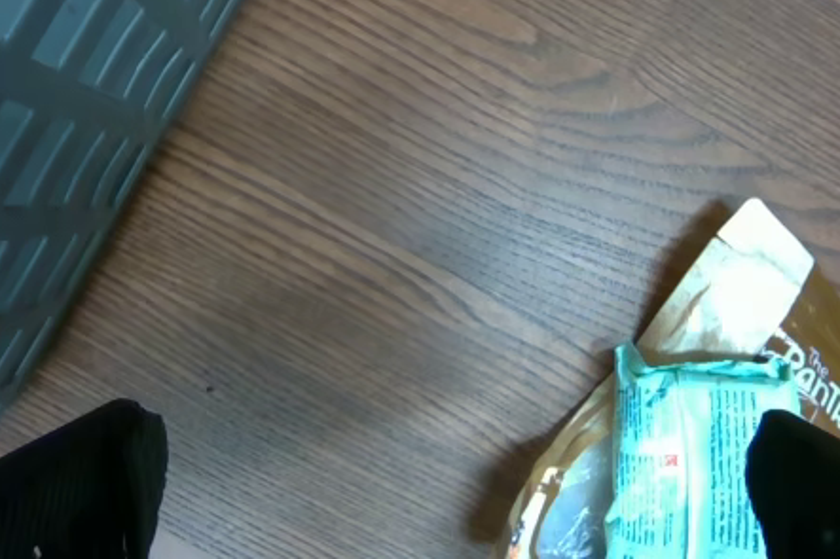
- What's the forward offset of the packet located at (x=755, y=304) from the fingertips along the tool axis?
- 15.3 centimetres.
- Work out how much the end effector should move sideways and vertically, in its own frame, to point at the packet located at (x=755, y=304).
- Go 13.2 centimetres right and 7.8 centimetres down.
